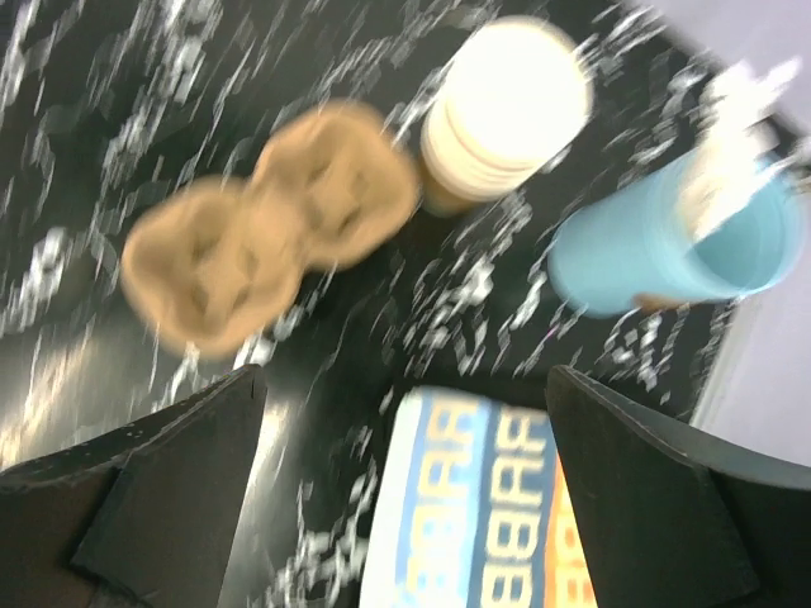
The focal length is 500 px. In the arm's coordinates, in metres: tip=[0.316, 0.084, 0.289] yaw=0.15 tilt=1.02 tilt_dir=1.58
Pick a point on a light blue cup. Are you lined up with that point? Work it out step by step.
Light blue cup: at (626, 247)
Going straight down, the gripper lands at: (336, 375)
Offset right in the picture ≈ 0.207 m
Offset up in the picture ≈ 0.092 m
Picture right, in the arm's axes = (cos(yaw), sin(yaw)) = (cos(0.15), sin(0.15)) = (0.989, 0.149)
Picture up, in the arm's axes = (-sin(yaw), cos(yaw)) = (-0.149, 0.989)
Move = offset right · picture right + offset up · picture up = 0.207 · (0.989, 0.149) + 0.092 · (-0.149, 0.989) = (0.191, 0.122) m
Goal = tip + move = (0.316, 0.084) + (0.191, 0.122) = (0.507, 0.206) m
Distance to move = √(0.191² + 0.122²) = 0.227 m
Lined up (within 0.02 m)? 0.227 ≥ 0.02, so no
